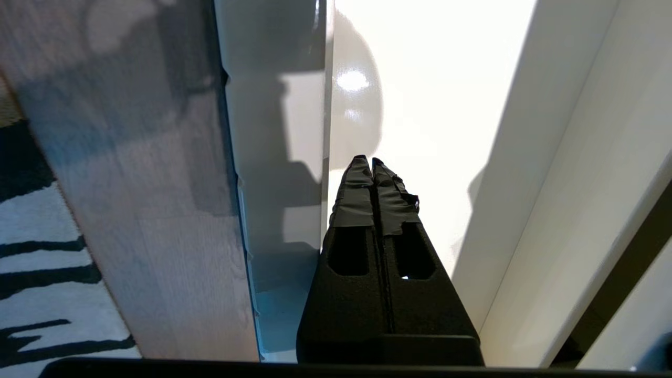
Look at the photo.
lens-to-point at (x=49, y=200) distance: 467 millimeters
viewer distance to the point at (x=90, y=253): 528 millimeters
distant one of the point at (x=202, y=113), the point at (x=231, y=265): the point at (x=231, y=265)
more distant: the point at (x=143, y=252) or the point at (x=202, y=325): the point at (x=202, y=325)
